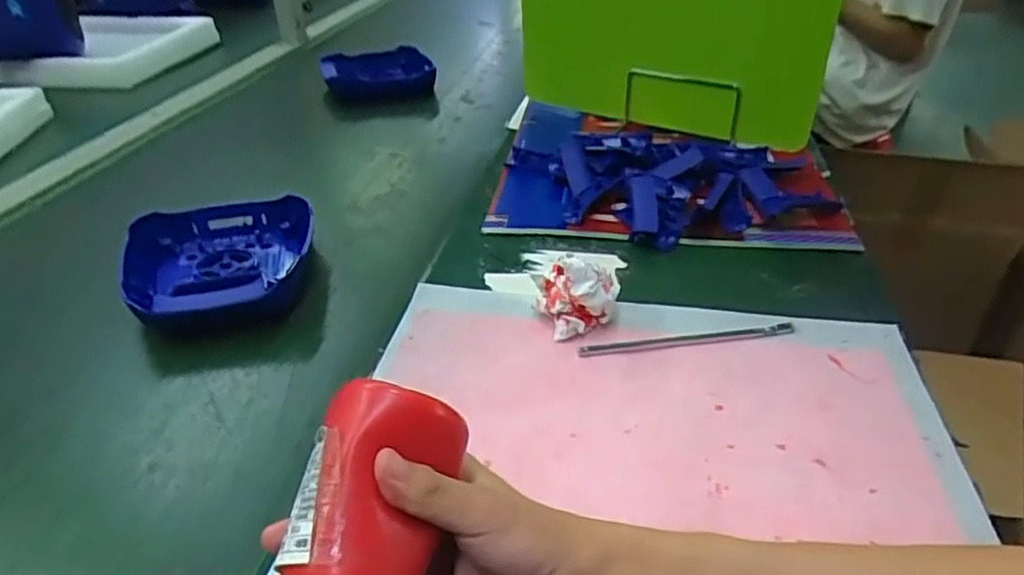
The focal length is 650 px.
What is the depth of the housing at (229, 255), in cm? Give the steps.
Edges: (120, 279), (309, 253)
True size parallel to the image plane ≈ 17.8 cm
Size in pixels = √((309 − 120)² + (279 − 253)²) = 191 px
Depth = focal length × true size ÷ size in pixels = 650 × 17.8 ÷ 191 = 60.6 cm
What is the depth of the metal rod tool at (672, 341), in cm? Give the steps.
Edges: (577, 353), (794, 327)
True size parallel to the image plane ≈ 17.5 cm
Size in pixels = √((794 − 577)² + (353 − 327)²) = 219 px
Depth = focal length × true size ÷ size in pixels = 650 × 17.5 ÷ 219 = 51.9 cm
